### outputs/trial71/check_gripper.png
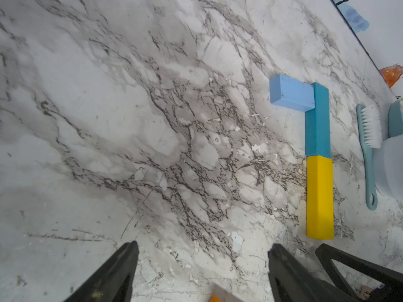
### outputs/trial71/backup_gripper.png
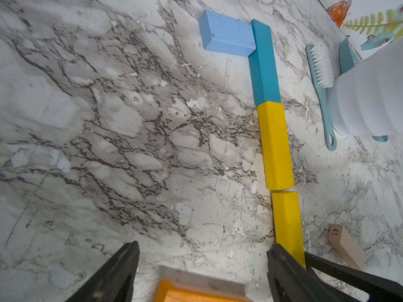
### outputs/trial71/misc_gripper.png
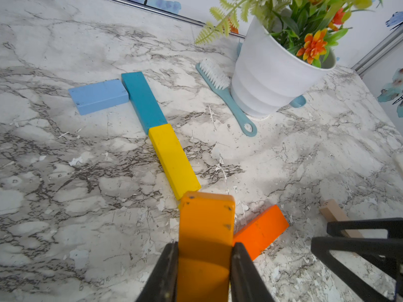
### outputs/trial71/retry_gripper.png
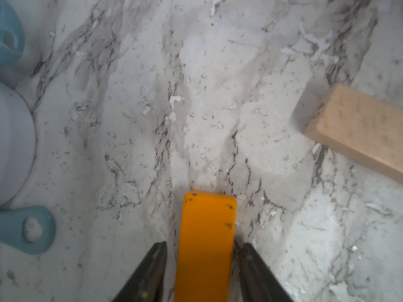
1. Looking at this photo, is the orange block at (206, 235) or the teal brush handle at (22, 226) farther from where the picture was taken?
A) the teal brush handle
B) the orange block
A
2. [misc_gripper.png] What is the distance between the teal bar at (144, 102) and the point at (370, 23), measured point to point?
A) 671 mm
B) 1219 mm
A
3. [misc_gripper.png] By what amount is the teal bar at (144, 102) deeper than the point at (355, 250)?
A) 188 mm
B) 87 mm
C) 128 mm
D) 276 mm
B
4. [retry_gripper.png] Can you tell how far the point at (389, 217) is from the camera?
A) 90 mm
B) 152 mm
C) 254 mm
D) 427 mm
A
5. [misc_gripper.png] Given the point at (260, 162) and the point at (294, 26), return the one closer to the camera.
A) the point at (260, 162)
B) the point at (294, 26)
B
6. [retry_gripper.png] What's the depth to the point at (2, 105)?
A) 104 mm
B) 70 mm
A
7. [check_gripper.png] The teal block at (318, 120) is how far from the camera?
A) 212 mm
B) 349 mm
A
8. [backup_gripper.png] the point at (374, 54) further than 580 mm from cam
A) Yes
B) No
B
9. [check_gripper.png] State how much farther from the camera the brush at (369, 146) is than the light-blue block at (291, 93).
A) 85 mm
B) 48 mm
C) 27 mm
A
